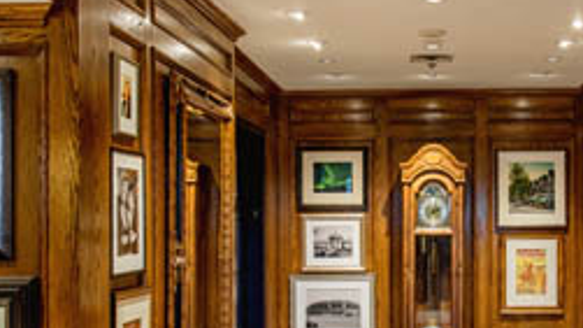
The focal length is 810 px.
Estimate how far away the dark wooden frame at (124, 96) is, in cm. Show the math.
Endpoints: (126, 56), (126, 138)
Actual size: about 34.4 cm
Size in pixels = 138 - 56 = 82 px
Depth = focal length * actual size / size in pixels = 810 * 34.4 / 82 = 339.8 cm
